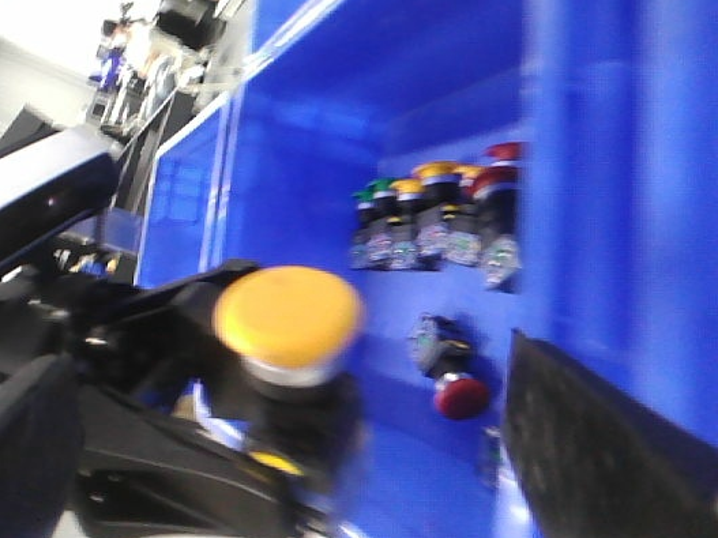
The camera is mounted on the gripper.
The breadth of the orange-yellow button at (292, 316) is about 0.040 m.
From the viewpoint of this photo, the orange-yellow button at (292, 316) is 0.181 m away.
